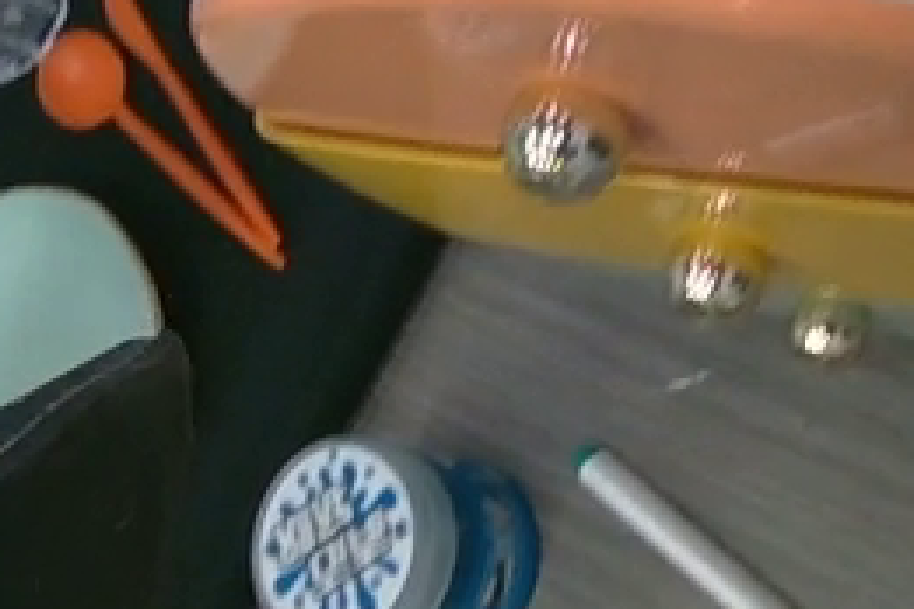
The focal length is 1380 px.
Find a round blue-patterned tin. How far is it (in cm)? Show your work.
Pixel: (390, 547)
Endpoints: (253, 546), (537, 546)
Apparent size = 537 - 253 = 284 px
Real size ≈ 9.0 cm
Distance from the camera = focal length * real size / apparent size = 1380 * 9.0 / 284 = 43.7 cm
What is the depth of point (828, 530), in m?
0.413
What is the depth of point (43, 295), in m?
0.584
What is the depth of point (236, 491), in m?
0.508
